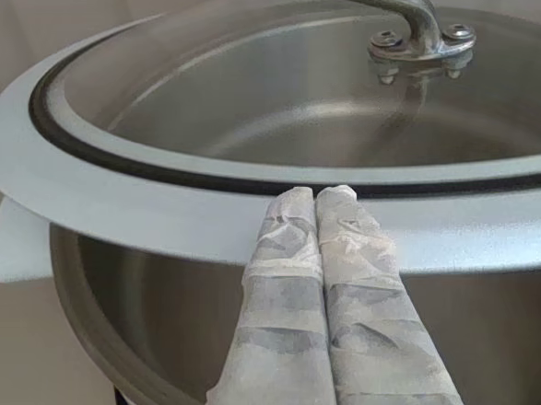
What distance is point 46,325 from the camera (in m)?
0.404

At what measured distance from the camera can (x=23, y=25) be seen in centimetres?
44.2

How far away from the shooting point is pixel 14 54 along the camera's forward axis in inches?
17.79

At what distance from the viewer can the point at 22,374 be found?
37.8 cm

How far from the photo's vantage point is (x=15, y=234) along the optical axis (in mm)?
326

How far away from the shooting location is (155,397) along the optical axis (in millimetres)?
231

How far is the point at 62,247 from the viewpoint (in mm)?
284

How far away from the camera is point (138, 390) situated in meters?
0.233
